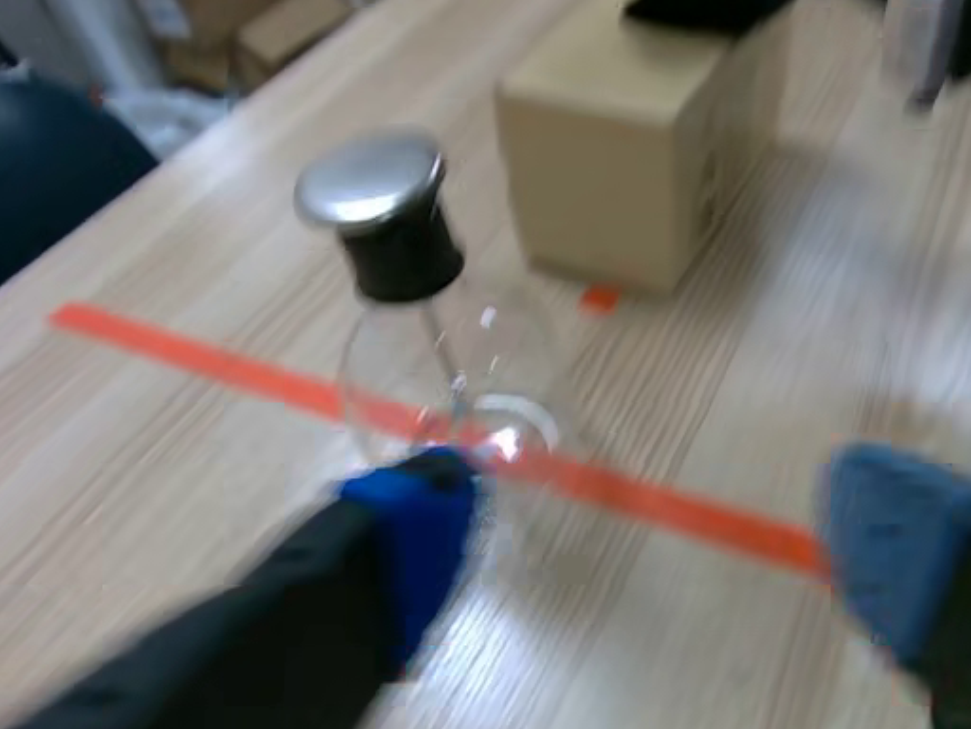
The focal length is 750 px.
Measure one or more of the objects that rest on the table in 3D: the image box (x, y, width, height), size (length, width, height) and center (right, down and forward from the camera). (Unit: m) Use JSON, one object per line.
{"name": "clear glass bottle", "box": [294, 133, 269, 338], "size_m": [0.081, 0.050, 0.152], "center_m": [-0.015, -0.002, 0.295]}

